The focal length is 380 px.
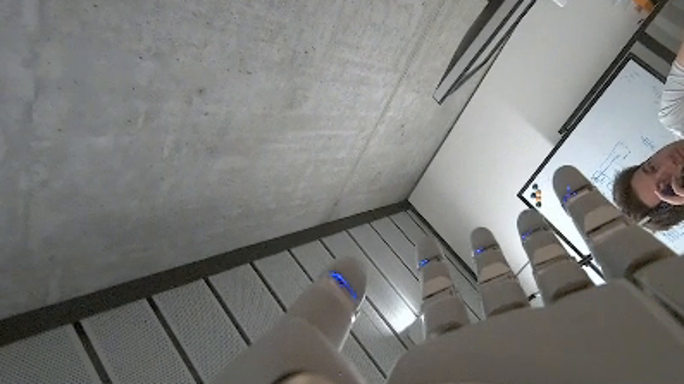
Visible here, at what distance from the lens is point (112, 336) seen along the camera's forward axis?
140.3 centimetres

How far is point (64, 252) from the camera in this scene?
1275 mm

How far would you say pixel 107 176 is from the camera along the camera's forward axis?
119.4 centimetres

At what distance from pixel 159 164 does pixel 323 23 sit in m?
0.62

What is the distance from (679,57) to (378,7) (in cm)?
95.1

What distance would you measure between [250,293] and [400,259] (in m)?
0.89

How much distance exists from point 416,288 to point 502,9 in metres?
1.64

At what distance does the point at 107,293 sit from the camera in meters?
1.48

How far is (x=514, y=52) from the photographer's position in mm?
2063

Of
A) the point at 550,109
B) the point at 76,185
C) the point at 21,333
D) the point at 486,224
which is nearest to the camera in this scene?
the point at 76,185

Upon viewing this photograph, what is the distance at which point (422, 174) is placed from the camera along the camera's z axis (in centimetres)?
258.4

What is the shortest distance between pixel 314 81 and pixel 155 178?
0.56 metres

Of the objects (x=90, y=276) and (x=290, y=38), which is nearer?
(x=290, y=38)

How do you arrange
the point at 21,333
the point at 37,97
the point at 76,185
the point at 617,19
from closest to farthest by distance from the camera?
the point at 37,97 < the point at 76,185 < the point at 21,333 < the point at 617,19

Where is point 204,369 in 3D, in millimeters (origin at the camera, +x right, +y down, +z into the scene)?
(-443, 556, 1403)

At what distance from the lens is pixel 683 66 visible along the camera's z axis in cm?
90.8

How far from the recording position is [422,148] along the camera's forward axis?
92.10 inches

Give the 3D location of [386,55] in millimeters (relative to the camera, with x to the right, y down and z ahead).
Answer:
(194, -500, 1555)

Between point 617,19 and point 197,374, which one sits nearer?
point 197,374

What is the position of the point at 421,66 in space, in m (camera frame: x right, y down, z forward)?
(0.377, -0.532, 1.749)

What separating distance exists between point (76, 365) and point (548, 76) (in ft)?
7.44

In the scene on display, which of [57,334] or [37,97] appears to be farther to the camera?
[57,334]

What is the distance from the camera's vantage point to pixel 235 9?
3.544 feet
